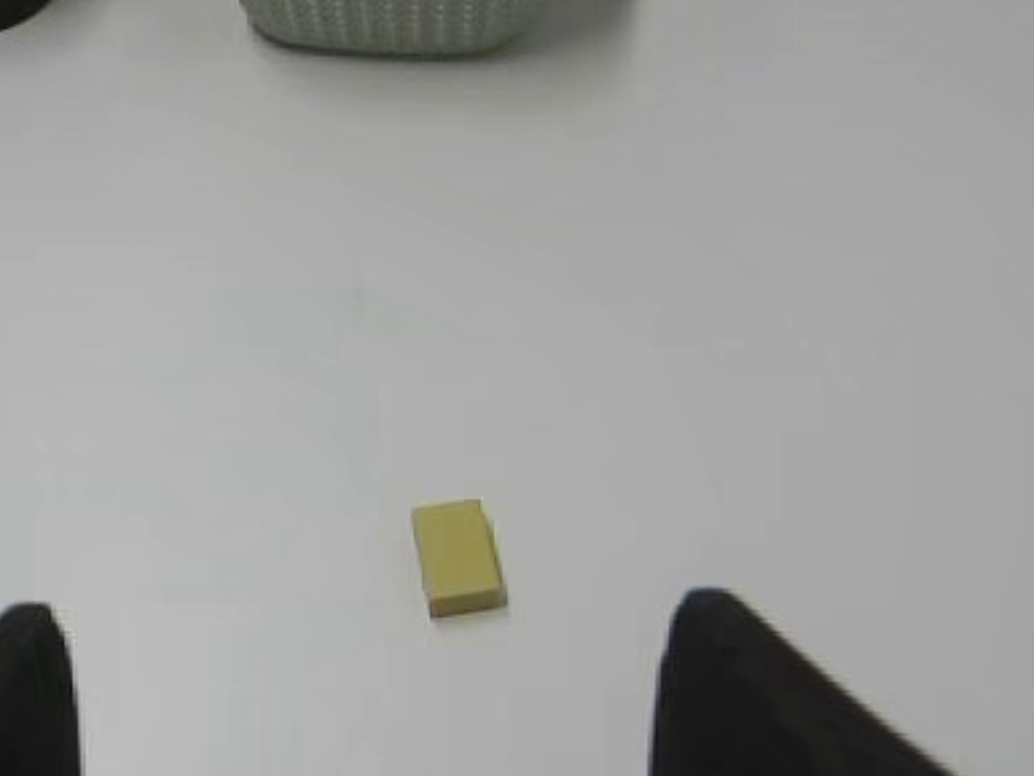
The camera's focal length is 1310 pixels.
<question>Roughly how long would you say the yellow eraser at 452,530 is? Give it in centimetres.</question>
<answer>Somewhere around 3.3 cm.</answer>
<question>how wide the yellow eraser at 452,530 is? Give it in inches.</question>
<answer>I'd say 0.8 in.</answer>
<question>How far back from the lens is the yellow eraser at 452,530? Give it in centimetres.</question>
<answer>Its depth is about 37.8 cm.</answer>
